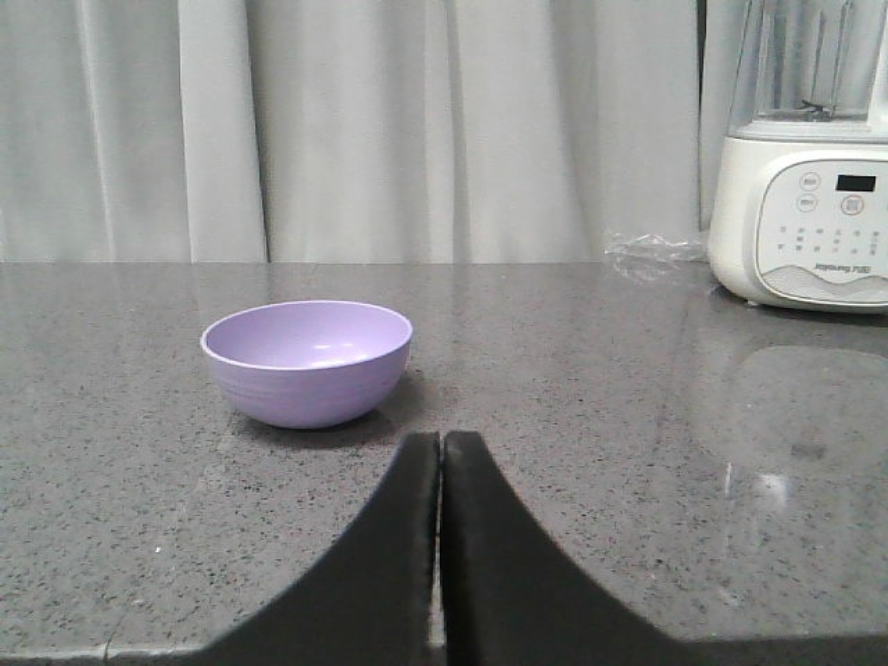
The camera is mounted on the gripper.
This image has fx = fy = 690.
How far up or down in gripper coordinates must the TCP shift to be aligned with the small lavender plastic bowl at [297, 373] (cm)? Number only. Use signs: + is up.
-10.0
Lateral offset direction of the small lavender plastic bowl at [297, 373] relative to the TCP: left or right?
left
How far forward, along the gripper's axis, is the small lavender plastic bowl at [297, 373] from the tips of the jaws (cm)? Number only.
24.7
